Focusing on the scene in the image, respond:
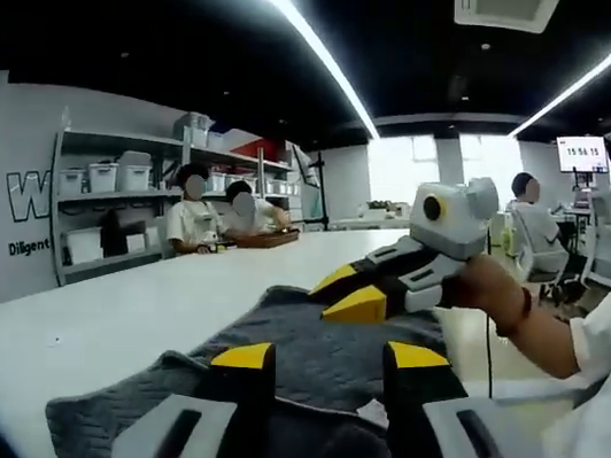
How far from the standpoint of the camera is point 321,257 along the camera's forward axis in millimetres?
908

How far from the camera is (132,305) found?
0.455 m

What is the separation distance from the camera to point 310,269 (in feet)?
2.446

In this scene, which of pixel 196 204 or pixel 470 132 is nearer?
pixel 196 204

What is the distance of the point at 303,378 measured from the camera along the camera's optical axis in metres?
0.227

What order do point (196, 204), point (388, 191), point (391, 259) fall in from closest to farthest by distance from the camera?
point (391, 259)
point (196, 204)
point (388, 191)

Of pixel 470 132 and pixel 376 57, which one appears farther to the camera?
pixel 470 132

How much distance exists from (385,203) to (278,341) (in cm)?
382.2

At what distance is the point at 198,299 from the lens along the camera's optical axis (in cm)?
51.5

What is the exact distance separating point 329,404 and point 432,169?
6075 mm

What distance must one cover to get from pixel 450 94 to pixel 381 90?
132.5 centimetres

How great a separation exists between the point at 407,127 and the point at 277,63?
370.7 centimetres

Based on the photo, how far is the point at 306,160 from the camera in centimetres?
217.4

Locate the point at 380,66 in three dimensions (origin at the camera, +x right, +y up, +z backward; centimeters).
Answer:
(100.2, 232.2, -274.7)

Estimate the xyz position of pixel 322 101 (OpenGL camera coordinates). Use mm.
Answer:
(246, 2176, -3735)

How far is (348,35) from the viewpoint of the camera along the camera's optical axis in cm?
210.1

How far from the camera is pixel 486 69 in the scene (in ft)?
7.284
